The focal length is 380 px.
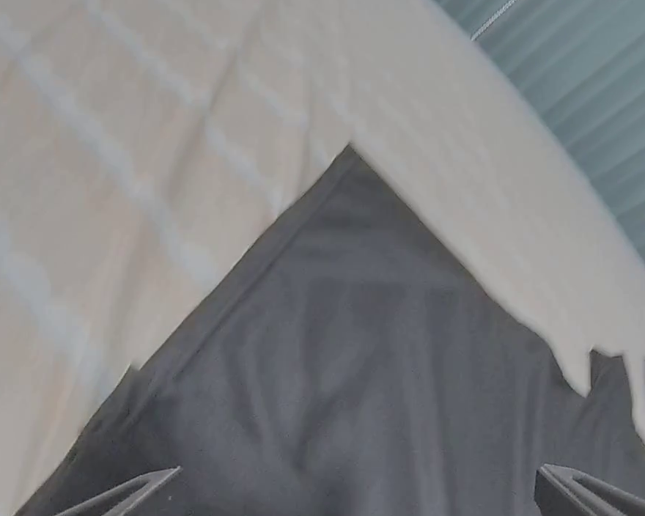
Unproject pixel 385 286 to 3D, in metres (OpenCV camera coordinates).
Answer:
(0.041, 0.018, 0.245)

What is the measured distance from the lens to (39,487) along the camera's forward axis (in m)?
0.104

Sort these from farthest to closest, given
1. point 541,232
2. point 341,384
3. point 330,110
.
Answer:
point 541,232 > point 330,110 > point 341,384

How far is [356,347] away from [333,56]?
0.339 m

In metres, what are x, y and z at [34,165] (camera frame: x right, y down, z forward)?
(-0.143, -0.048, 0.163)

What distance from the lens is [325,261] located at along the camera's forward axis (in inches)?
9.06

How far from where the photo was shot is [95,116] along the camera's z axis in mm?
197

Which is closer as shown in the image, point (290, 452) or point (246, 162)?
point (290, 452)

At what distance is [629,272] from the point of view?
83.5cm

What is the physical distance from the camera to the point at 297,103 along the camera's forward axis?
312 millimetres

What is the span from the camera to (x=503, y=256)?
39.0 centimetres

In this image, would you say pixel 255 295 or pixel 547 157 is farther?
pixel 547 157

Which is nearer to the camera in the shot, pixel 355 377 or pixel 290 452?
pixel 290 452

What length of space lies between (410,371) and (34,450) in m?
0.194

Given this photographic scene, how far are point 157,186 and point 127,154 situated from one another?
0.087ft

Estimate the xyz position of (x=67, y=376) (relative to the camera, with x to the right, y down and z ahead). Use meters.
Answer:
(-0.102, 0.045, 0.131)

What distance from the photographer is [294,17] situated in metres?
0.407

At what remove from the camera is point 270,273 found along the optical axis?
0.207 metres

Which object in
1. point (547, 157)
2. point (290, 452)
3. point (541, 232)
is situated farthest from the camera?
point (547, 157)

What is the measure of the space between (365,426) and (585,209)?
907 millimetres

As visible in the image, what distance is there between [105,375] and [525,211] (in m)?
0.544

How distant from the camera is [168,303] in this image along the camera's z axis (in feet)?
0.565

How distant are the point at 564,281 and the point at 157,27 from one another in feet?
1.823
